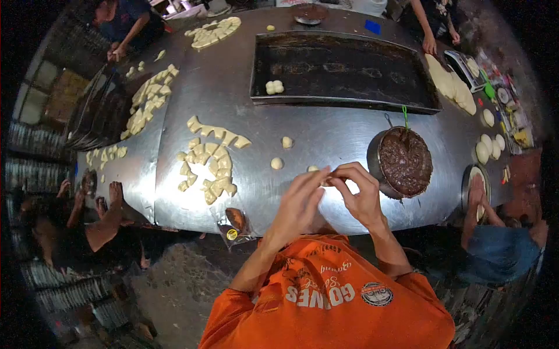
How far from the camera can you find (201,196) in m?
0.572

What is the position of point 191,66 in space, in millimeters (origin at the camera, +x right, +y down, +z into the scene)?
(-433, -545, 668)

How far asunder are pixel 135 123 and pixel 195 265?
1.322 meters

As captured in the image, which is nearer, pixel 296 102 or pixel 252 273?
pixel 252 273

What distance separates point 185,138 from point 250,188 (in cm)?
32.7

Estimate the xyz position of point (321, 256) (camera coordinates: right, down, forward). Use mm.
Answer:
(91, 175, 367)

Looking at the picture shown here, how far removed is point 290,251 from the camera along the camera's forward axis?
0.426 meters

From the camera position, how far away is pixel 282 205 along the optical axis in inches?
12.56

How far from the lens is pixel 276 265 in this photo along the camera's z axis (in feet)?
1.359

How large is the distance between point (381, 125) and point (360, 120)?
8.5cm

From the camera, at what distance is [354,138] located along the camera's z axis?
571 mm

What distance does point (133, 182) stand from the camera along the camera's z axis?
24.26 inches

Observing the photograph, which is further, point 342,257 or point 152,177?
point 152,177

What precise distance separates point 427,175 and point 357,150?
0.971 feet

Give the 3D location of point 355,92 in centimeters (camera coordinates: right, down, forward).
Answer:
(28.7, -32.9, 58.6)

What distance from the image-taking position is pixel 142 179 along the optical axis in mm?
611

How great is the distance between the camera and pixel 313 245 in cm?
40.9

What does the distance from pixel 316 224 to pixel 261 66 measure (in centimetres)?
63.1

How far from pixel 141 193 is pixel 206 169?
360mm

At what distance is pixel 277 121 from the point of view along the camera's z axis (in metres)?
0.596

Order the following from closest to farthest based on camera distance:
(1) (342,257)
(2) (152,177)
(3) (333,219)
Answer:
(1) (342,257) → (3) (333,219) → (2) (152,177)

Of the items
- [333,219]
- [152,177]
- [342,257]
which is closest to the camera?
[342,257]
